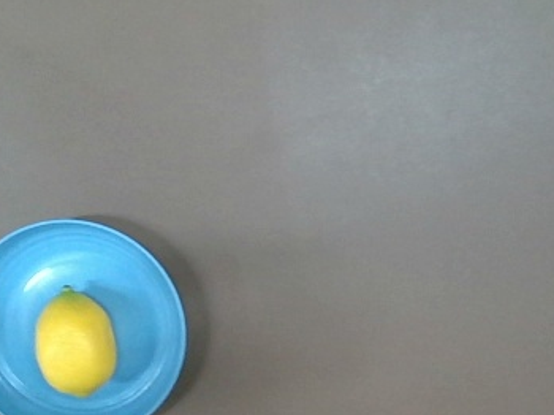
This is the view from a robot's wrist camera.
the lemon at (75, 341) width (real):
7.6 cm
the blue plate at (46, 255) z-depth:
53.1 cm
